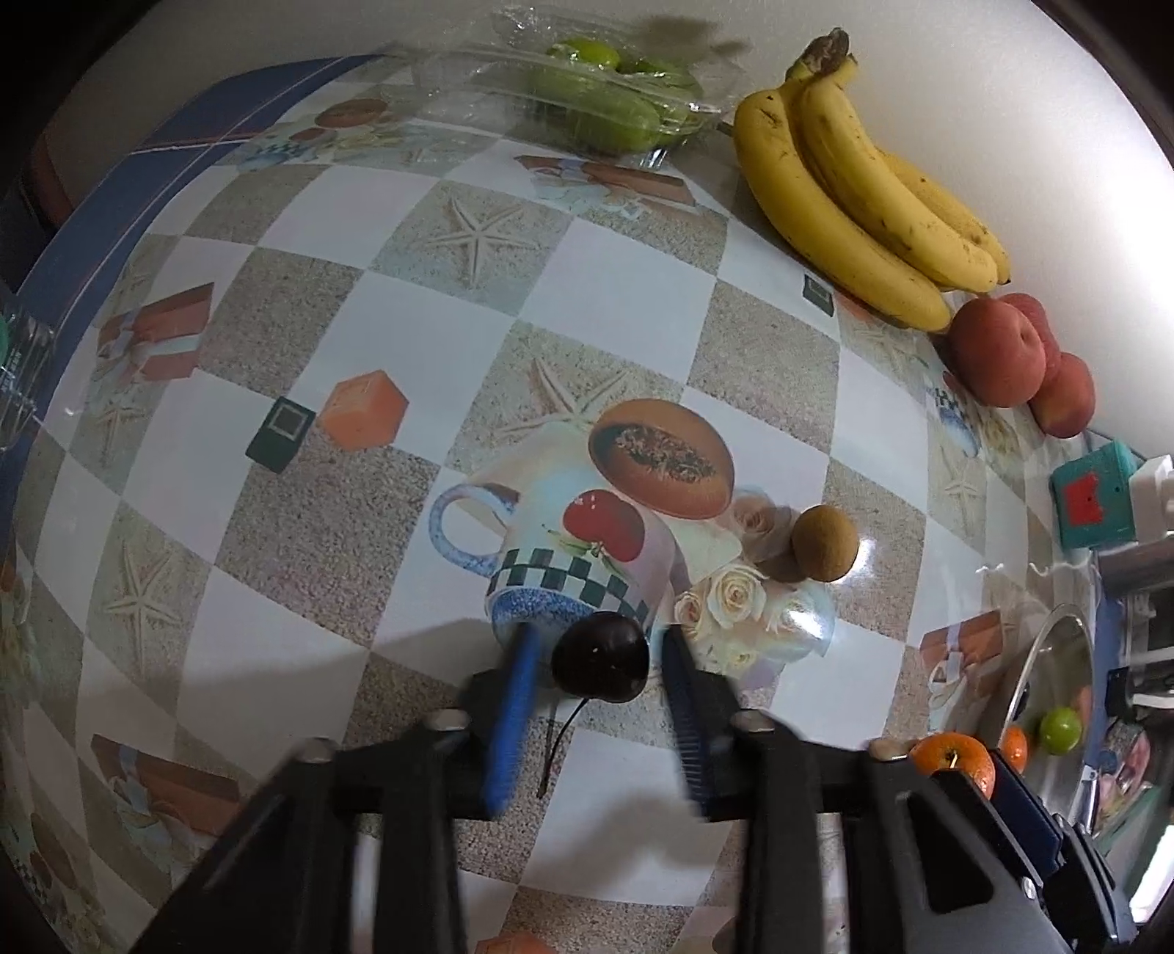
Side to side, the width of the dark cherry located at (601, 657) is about 25 mm.
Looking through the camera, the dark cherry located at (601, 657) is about 113 mm away.
